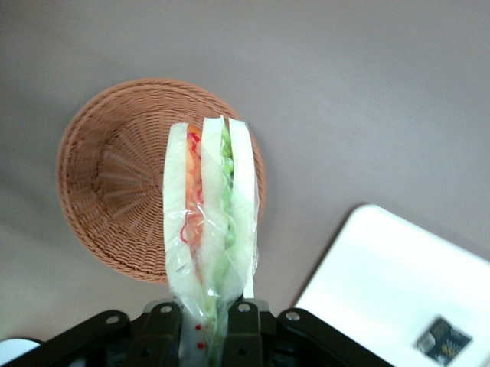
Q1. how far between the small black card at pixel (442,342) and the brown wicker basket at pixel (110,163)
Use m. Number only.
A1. 0.627

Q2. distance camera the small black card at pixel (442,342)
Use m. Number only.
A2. 0.510

